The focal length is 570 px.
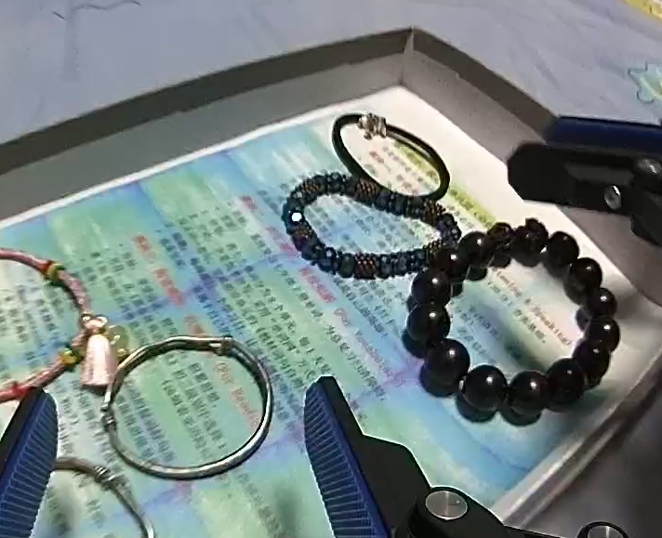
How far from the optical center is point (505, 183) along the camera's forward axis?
255 millimetres

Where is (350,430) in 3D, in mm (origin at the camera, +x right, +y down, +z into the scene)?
(4, 29, 100)

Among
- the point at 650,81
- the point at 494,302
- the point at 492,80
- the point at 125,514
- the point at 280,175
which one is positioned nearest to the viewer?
the point at 125,514

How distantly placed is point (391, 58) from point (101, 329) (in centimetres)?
19.7

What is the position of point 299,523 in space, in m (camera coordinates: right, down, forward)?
(-0.006, 0.069, 0.146)

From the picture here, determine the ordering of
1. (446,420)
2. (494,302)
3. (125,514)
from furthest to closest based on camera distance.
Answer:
(494,302) → (446,420) → (125,514)

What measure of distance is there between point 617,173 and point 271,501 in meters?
0.13

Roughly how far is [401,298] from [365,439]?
0.357 ft

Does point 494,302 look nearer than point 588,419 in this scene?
No

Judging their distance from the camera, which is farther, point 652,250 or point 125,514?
point 652,250

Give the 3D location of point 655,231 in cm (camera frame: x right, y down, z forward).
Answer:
(8.2, -0.8, 12.6)

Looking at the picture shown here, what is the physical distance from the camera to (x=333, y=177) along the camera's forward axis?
23.6 cm

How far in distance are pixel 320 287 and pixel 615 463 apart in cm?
12.4

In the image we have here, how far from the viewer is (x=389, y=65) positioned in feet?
0.92

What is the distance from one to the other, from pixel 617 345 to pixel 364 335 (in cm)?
9.6

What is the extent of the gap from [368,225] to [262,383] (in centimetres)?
8.2

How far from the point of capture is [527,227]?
22.4cm

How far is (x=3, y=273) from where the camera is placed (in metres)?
0.18

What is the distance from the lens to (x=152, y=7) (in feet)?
1.09

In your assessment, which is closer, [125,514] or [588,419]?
[125,514]

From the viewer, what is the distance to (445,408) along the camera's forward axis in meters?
0.18

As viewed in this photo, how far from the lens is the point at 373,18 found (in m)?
0.36

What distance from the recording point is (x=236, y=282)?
196mm
